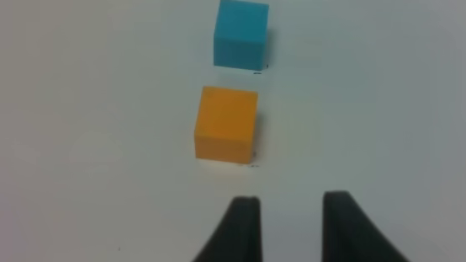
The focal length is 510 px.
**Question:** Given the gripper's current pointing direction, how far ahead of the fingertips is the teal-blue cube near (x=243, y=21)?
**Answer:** 0.293 metres.

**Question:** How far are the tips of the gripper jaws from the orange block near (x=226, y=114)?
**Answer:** 0.237 metres.

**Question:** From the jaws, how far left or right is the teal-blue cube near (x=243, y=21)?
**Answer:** 0.022 metres left.

